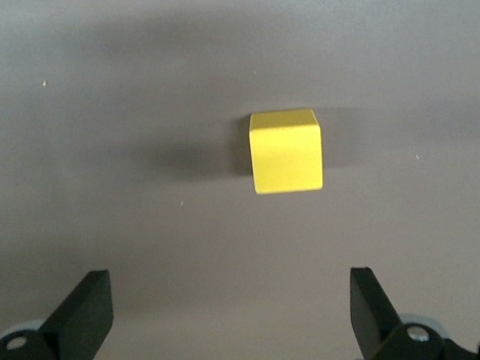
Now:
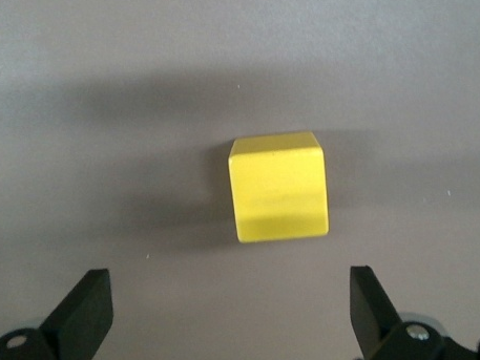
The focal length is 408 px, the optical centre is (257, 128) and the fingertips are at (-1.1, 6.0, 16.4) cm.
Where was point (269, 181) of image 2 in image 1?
[279, 150]
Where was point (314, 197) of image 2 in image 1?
[313, 161]
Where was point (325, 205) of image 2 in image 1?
[320, 168]
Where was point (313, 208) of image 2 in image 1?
[312, 170]
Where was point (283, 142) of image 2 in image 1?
[289, 118]
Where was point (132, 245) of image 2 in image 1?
[168, 194]
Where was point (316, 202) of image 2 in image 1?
[314, 164]
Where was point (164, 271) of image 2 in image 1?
[194, 214]
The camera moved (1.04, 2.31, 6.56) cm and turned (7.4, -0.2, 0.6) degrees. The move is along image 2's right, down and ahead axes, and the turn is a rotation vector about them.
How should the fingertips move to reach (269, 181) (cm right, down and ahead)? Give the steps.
Match in image 1: (279, 150)
Lens distortion: small
Corrected for the turn = (279, 150) rotated by (-7.4, 0.2, -0.6) degrees = (281, 203)
Shift in y = 203 − 181 = 22 px
Pixels from centre = 203 − 128 = 75 px
Depth = (focal length × move down − pixels from centre × move ahead) / shift = (408 × 2.31 − 75 × 6.56) / 22 = (942.48 − 492) / 22 = 450.48 / 22 = 20.5 cm
Right of the camera = (x − centre x) × depth / focal length = (269 − 257) × 20.5 / 408 = 0.6 cm
Down from the camera = (y − centre y) × depth / focal length = (181 − 128) × 20.5 / 408 = 2.7 cm
From the fingertips = (right, down, depth) − fingertips = (0.6, 2.7, 20.5) − (-1.1, 6.0, 16.4) = (1.7, -3.3, 4.1) cm
Between the fingers? no
